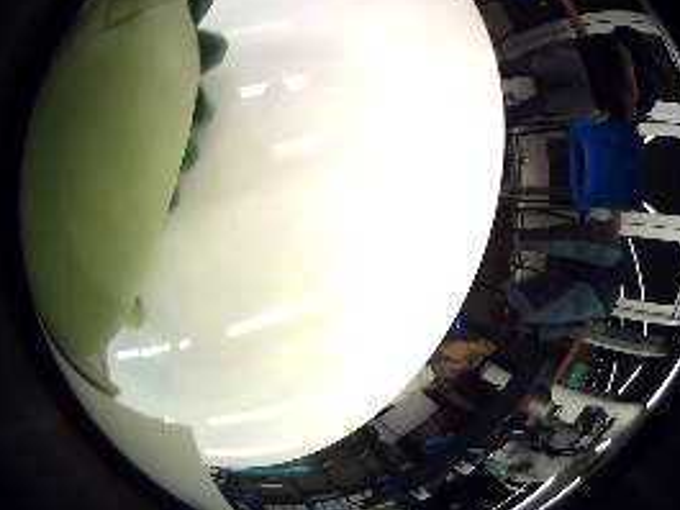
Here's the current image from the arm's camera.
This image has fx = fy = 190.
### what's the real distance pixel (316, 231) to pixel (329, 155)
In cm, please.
4.0

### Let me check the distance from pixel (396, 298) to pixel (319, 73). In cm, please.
14.6

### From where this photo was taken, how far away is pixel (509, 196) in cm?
130.7

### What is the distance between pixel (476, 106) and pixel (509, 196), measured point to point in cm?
193.0

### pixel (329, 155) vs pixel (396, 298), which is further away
pixel (396, 298)

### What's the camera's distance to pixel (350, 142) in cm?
8.8

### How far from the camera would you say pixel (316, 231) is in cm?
9.8

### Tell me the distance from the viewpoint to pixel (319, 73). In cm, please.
7.0

